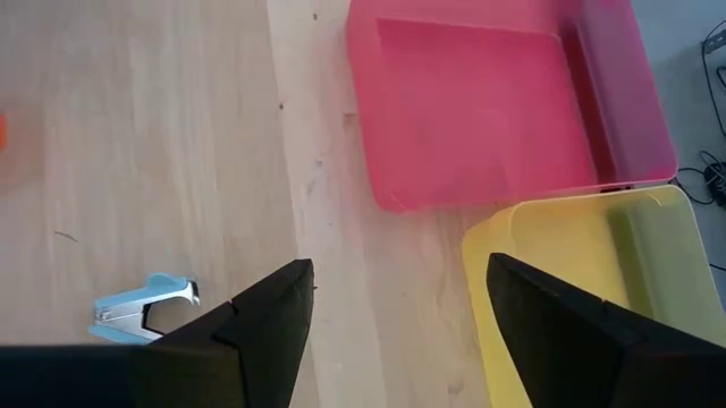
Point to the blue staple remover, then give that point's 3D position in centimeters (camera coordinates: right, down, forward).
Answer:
[142,308], at (-12.3, 5.7, 20.2)

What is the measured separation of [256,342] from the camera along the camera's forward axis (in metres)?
0.064

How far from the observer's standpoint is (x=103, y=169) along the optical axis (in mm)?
222

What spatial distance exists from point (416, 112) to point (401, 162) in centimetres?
4.8

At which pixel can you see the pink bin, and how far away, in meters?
[499,103], 0.338 meters

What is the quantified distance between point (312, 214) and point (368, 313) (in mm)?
80

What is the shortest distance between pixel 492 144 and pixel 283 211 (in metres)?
0.194

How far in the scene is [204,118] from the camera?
24.8cm

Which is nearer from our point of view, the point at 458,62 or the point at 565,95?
the point at 458,62

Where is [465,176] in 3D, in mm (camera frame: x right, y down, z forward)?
(86, -25, 309)

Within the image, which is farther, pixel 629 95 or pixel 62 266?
pixel 629 95

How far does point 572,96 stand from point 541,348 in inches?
14.48

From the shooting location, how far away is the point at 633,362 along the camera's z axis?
0.055 m

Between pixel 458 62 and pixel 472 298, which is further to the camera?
pixel 458 62

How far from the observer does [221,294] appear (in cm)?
23.1

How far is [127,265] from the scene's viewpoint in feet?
0.710

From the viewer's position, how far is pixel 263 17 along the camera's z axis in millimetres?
277

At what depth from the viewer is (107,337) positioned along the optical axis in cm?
19.4

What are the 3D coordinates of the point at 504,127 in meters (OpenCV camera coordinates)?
(0.128, -0.072, 0.334)
